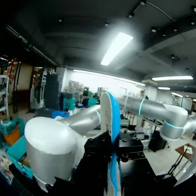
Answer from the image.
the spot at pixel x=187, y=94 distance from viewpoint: 127.4 in
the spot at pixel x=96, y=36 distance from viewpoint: 83.0 in
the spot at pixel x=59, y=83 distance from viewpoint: 64.6 in
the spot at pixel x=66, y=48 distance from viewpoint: 136.8 in
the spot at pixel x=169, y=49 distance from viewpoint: 66.6 in
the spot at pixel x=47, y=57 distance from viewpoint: 135.4 in
